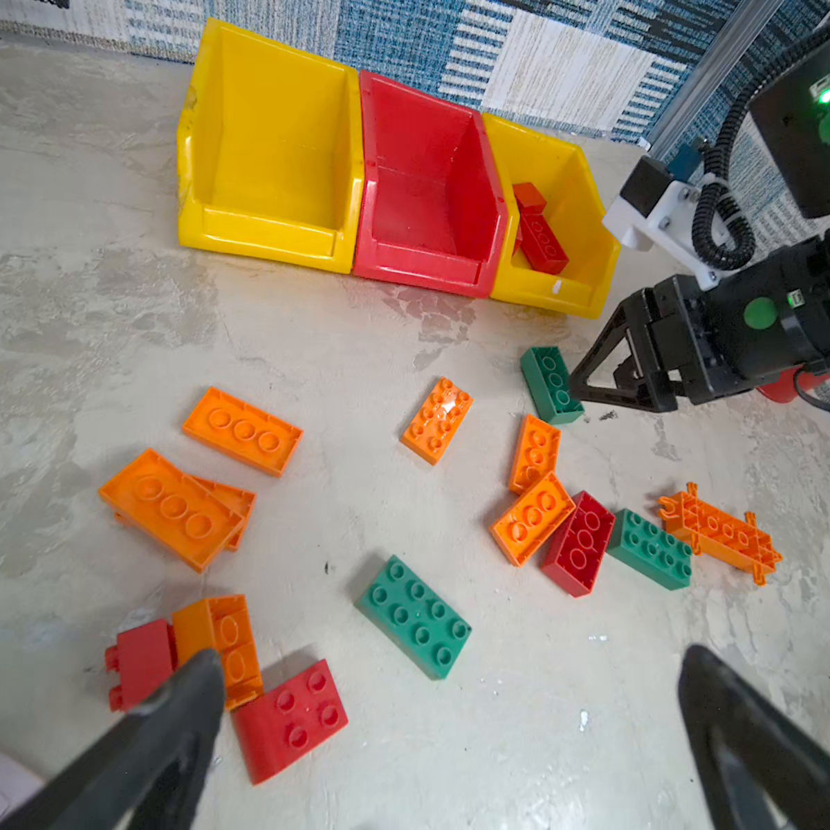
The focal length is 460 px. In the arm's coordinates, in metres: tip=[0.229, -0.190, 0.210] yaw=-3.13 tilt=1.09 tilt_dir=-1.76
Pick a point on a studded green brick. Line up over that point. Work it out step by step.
Studded green brick: pixel (416, 616)
Going straight down, the gripper lands at: (316, 708)
Offset right in the picture ≈ 0.050 m
Offset up in the picture ≈ 0.042 m
Picture right, in the arm's axes = (cos(yaw), sin(yaw)) = (cos(-3.13), sin(-3.13)) = (-1.000, -0.012)
Picture up, in the arm's axes = (-sin(yaw), cos(yaw)) = (0.012, -1.000)
Move = offset right × picture right + offset up × picture up = 0.050 × (-1.000, -0.012) + 0.042 × (0.012, -1.000) = (-0.049, -0.043) m
Goal = tip + move = (0.229, -0.190) + (-0.049, -0.043) = (0.180, -0.233) m
Length of the move = √((-0.049)² + (-0.043)²) = 0.065 m
Lined up before moving (within 0.02 m)? 0.065 ≥ 0.02, so no
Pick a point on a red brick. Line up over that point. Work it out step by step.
Red brick: pixel (289, 711)
Going straight down, the gripper lands at: (316, 708)
Offset right in the picture ≈ -0.013 m
Offset up in the picture ≈ -0.002 m
Picture right, in the arm's axes = (cos(yaw), sin(yaw)) = (cos(-3.13), sin(-3.13)) = (-1.000, -0.012)
Picture up, in the arm's axes = (-sin(yaw), cos(yaw)) = (0.012, -1.000)
Move = offset right × picture right + offset up × picture up = -0.013 × (-1.000, -0.012) + (-0.002) × (0.012, -1.000) = (0.013, 0.002) m
Goal = tip + move = (0.229, -0.190) + (0.013, 0.002) = (0.242, -0.188) m
Length of the move = √(0.013² + 0.002²) = 0.013 m
Lined up before moving (within 0.02 m)? 0.013 < 0.02, so yes
